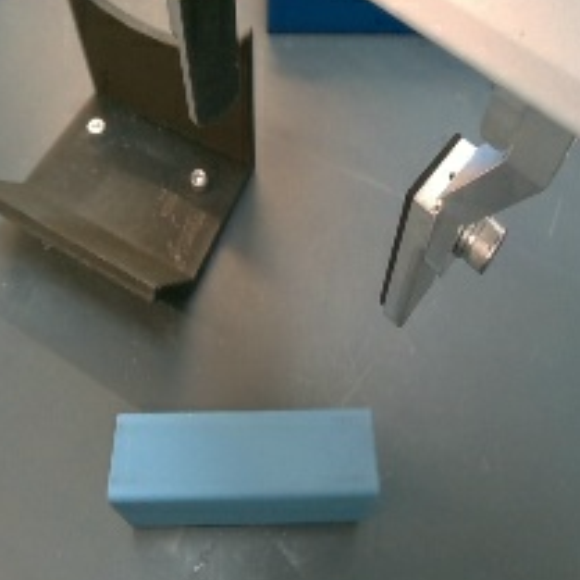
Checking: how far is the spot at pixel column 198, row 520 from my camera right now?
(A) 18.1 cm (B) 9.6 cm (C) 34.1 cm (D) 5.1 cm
A
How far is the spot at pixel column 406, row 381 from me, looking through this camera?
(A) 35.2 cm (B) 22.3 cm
B
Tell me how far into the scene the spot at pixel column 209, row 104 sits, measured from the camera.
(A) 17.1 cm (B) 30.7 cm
A
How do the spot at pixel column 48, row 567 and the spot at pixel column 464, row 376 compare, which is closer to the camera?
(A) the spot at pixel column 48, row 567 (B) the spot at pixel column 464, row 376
A
